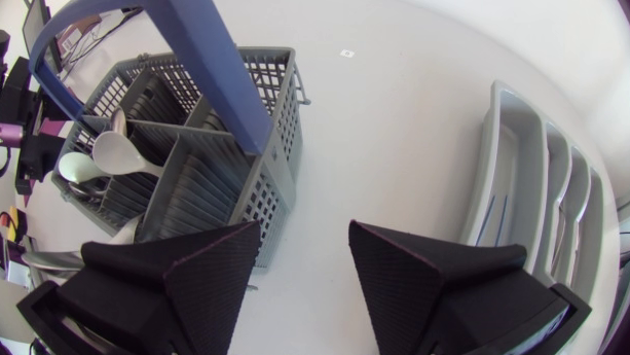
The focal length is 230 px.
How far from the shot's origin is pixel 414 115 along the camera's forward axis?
0.257m

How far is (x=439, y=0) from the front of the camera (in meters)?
0.346

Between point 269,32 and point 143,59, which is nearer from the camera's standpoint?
point 143,59

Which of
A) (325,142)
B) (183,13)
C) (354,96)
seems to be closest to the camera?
(183,13)

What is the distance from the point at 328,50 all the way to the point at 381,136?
0.536 ft

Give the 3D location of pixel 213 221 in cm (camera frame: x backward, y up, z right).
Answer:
(-17.2, -3.6, -8.1)

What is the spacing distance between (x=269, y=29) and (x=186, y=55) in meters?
0.363

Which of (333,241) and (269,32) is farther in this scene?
(269,32)

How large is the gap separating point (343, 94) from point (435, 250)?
0.243m

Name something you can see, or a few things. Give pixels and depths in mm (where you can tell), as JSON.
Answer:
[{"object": "basket", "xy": [265, 126], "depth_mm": 111}, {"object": "grey organizer", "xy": [531, 168]}]

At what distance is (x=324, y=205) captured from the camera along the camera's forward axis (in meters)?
0.221

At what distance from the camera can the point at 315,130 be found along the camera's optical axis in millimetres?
254

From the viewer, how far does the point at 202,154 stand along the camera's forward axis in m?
0.145

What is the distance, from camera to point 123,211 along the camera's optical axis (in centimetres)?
14.6

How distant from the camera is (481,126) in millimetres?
249

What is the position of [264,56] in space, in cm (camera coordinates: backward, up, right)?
(-14.4, 8.4, -3.5)

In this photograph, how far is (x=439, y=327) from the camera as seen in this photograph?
1.79 inches

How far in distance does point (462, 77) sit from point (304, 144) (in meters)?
0.270
